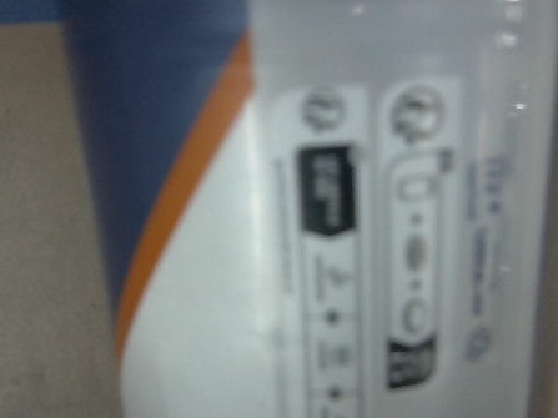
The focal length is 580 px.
Say whether the surface at (199, 119) is located less than 63 mm from the camera that shot this. (yes/no)
Answer:
no
The surface at (460, 165) to the surface at (199, 119), how far? Give it in mm. Reply in plain English.
Answer:
roughly 38 mm
Compute the depth of the surface at (483, 349) in camera coordinates. Give it in mm. Reply in plain English.
Answer:
Looks like 97 mm.
Distance of the surface at (441, 25) relative to the surface at (406, 341)? Give it in mm. Reply in plain English.
Answer:
I'd say 45 mm.
How far does the camera sit from the surface at (229, 26)? Give it in mm. Reply in plain English.
Answer:
About 76 mm.
Estimate the distance that separates the surface at (483, 349) and the surface at (187, 56). Give it in mm. Reply in plain English.
Answer:
My estimate is 67 mm.
For this image, determine the depth of the surface at (441, 25). Give it in mm. Reply in plain English.
Answer:
That's 79 mm.
depth of the surface at (187, 56)
Give it in mm. Reply in plain English.
Answer:
79 mm.
